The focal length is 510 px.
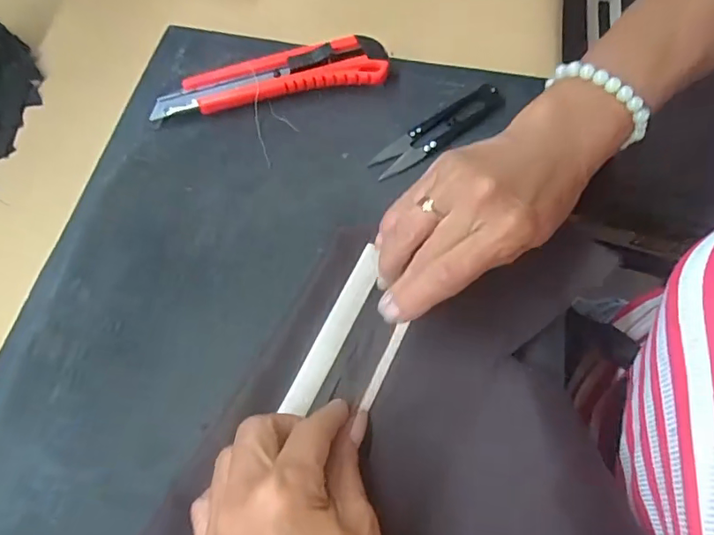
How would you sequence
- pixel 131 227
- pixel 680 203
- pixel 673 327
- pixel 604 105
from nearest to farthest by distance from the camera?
pixel 673 327 < pixel 604 105 < pixel 131 227 < pixel 680 203

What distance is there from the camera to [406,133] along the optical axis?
1.081 feet

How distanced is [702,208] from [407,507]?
17.94 inches

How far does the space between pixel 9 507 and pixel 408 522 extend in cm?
18.9

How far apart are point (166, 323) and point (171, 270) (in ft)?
0.103

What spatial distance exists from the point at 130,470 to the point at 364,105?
25.3 cm

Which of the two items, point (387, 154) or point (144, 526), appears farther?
point (387, 154)

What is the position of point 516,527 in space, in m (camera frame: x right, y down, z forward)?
(0.076, 0.124, 0.243)

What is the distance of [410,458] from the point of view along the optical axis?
256mm

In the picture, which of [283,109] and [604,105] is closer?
[604,105]

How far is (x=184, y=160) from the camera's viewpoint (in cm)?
32.7

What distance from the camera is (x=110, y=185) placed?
316 mm

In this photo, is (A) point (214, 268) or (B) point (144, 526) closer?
(B) point (144, 526)

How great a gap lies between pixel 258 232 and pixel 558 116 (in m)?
0.180

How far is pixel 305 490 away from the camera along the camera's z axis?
191 mm

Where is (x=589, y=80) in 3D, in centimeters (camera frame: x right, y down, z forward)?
(12.4, -10.0, 26.9)

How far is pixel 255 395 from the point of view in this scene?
264mm

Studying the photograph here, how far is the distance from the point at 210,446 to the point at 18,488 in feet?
0.301

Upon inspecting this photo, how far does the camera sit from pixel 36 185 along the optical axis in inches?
14.18

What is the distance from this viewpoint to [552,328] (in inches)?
10.84

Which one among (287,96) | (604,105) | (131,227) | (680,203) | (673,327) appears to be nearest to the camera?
(673,327)

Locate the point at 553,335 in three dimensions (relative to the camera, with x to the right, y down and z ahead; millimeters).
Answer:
(107, 37, 275)

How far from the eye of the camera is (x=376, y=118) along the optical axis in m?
0.337
